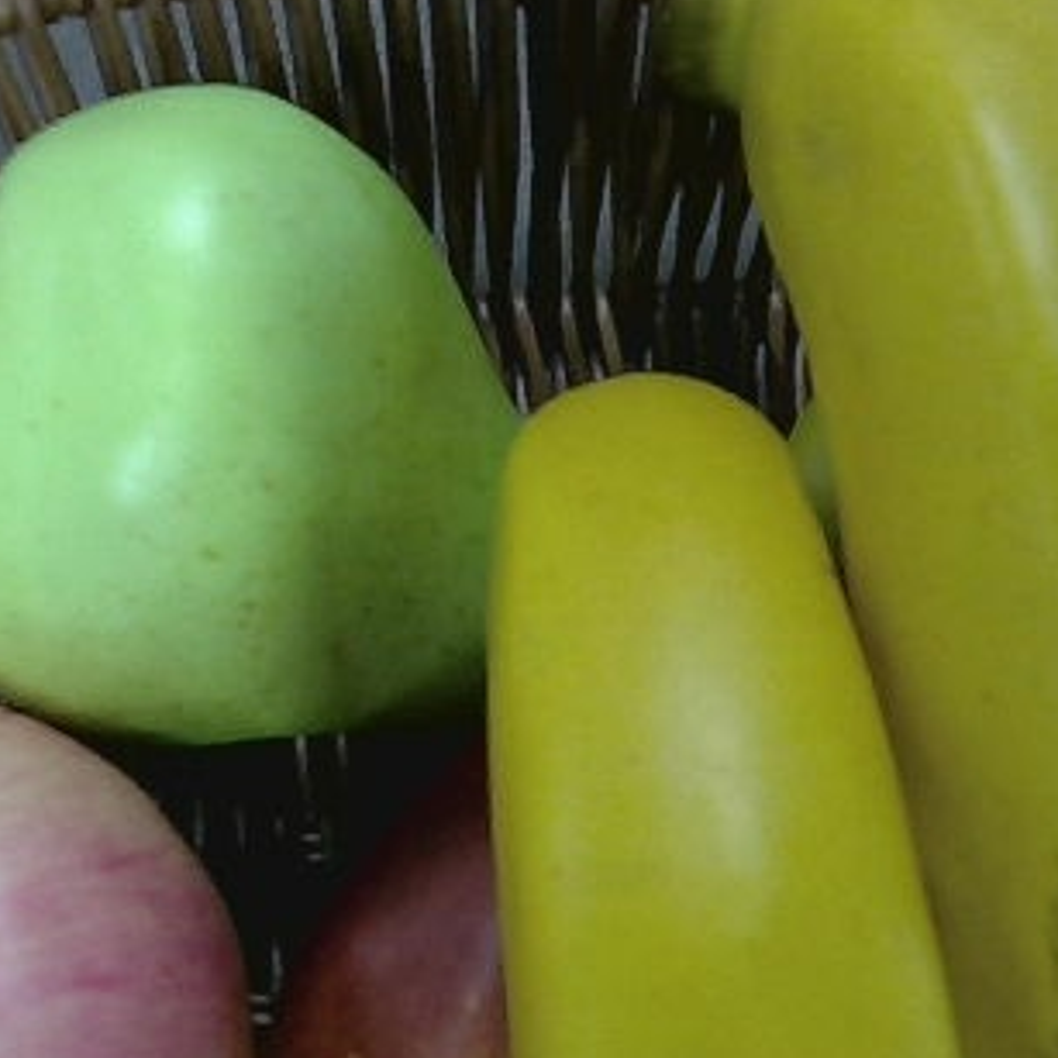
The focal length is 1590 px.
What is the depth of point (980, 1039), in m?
0.141
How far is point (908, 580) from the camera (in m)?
0.141
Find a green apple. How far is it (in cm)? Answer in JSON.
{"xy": [201, 508], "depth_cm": 16.6}
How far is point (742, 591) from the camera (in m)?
0.140
